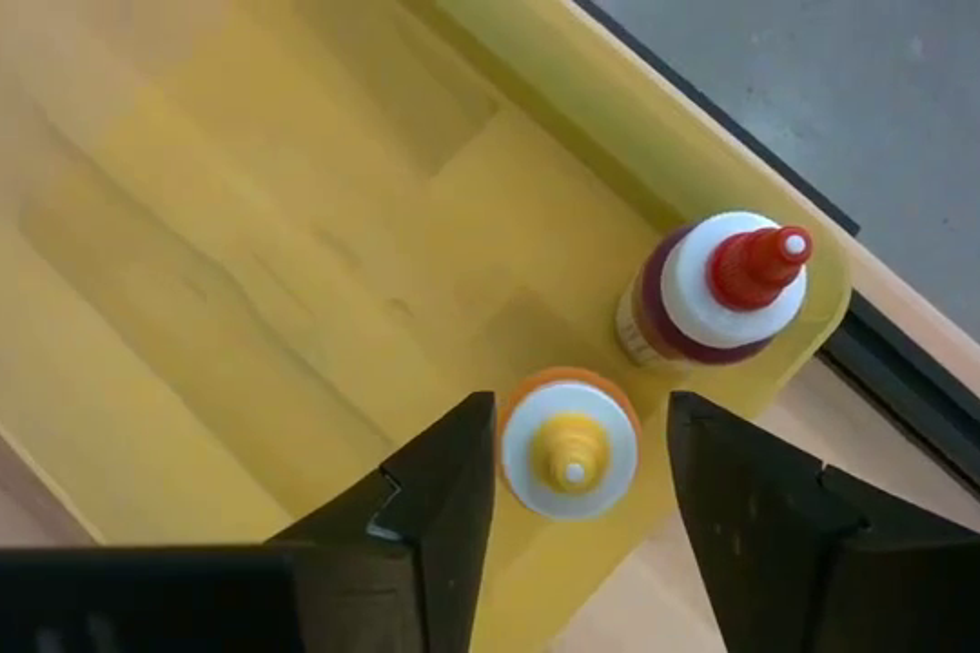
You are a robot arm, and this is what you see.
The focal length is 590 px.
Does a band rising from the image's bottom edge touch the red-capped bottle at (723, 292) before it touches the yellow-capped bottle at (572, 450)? no
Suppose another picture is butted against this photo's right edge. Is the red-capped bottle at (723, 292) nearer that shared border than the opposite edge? yes
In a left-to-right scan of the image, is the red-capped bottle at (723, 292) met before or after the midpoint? after
